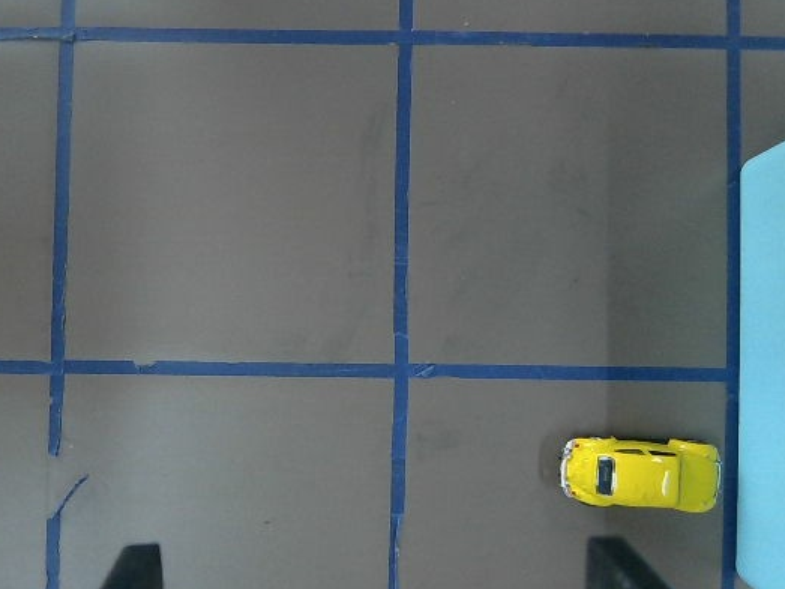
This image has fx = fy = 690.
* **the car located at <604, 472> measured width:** 4.4 cm
